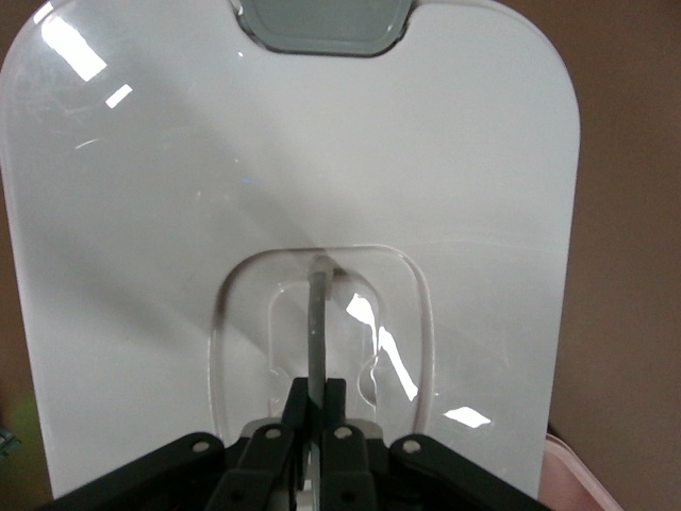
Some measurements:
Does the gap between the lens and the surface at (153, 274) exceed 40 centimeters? no
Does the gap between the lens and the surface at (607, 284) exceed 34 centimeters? yes
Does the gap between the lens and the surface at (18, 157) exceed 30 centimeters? no
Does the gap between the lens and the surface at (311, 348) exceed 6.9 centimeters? yes
